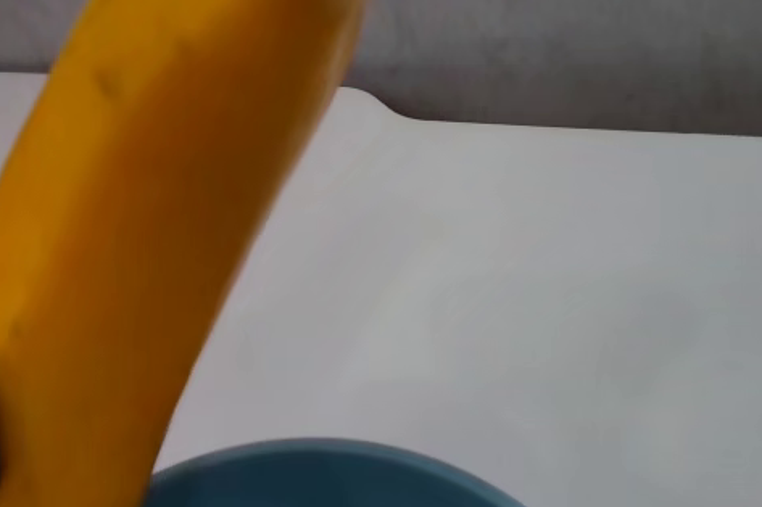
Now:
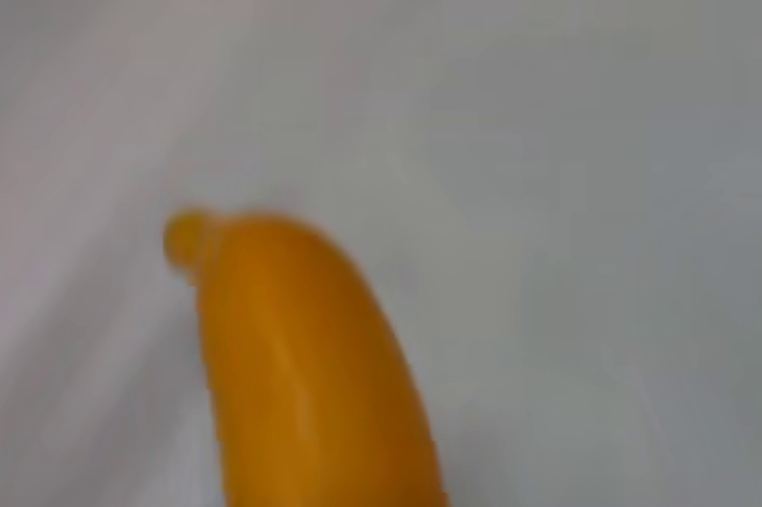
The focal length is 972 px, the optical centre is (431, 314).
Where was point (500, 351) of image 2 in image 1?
out of view
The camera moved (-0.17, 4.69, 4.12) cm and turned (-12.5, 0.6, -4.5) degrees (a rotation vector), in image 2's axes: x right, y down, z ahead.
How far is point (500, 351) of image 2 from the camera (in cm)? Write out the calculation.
Same point in image 1: out of view, so can't triangulate
Estimated depth ≈ 29.2 cm
